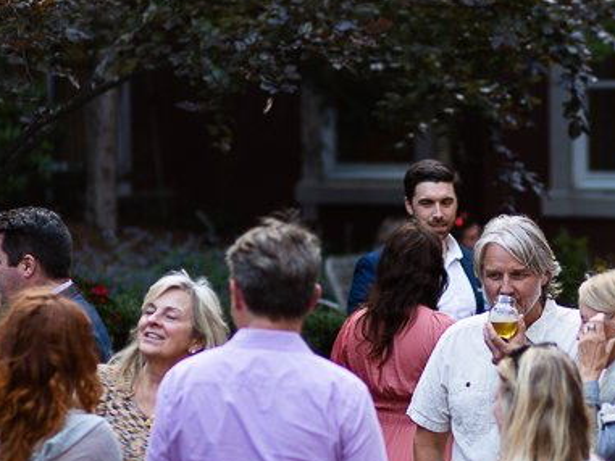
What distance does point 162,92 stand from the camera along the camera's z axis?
71.2 ft

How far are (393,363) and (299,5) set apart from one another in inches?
172

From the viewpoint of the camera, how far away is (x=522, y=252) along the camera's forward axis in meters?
6.56

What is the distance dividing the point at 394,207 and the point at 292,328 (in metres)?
15.4

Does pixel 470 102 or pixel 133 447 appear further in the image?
pixel 470 102

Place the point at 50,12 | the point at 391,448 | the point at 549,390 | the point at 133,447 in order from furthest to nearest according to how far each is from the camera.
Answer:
the point at 50,12 > the point at 391,448 > the point at 133,447 > the point at 549,390

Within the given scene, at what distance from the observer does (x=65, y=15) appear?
10650 millimetres

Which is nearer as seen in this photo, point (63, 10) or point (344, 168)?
point (63, 10)

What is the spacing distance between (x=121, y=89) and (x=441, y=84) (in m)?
9.73

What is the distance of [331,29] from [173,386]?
6.14 m

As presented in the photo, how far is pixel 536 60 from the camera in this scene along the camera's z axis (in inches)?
473

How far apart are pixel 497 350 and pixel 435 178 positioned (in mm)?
2229

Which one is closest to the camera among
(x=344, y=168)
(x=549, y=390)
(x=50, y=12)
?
(x=549, y=390)

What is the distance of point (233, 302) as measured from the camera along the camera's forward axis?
16.6ft

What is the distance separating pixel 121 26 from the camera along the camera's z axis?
11.5 m

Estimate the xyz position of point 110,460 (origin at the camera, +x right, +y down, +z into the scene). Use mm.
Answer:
(-520, 610, 5248)

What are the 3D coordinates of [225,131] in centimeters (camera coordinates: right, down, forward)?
(-50, -61, 1212)

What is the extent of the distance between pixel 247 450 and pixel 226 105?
7.68 metres

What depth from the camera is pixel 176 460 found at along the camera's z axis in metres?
5.00

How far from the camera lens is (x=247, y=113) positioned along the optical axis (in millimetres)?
21100

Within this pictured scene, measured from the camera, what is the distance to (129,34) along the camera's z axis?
11.2m

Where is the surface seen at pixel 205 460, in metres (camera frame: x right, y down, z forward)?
(-0.25, 0.57, 4.93)
